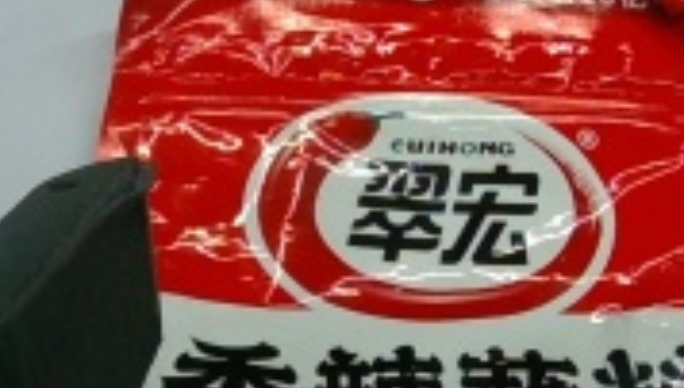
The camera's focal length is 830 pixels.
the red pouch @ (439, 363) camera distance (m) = 0.17
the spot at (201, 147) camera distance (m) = 0.20
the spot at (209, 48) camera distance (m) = 0.21
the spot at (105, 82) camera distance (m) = 0.23
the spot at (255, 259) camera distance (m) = 0.18
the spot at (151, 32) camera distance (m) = 0.21
